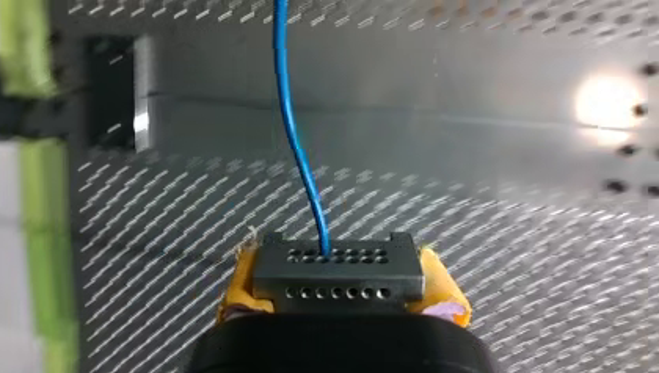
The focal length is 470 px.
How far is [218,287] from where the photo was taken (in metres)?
0.466

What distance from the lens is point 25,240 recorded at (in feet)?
1.606

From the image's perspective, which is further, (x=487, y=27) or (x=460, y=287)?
(x=460, y=287)

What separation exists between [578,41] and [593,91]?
0.041 metres

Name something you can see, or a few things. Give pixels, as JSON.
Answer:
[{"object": "dark connector", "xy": [338, 273]}]

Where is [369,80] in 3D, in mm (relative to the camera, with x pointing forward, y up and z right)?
(397, 88, 33)

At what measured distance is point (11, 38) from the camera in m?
0.436

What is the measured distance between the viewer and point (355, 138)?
41.1 centimetres

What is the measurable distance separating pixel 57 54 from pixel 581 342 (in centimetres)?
54.2

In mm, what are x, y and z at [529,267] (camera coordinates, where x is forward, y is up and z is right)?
(414, -71, 175)

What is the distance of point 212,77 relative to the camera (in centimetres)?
41.9

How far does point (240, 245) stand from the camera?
452 millimetres

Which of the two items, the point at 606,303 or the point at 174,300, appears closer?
the point at 606,303

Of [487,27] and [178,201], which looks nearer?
[487,27]

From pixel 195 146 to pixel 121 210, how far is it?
10.4 cm

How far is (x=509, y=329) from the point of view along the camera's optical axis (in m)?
0.430

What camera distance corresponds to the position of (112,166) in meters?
0.455

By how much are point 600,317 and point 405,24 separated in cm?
30.4
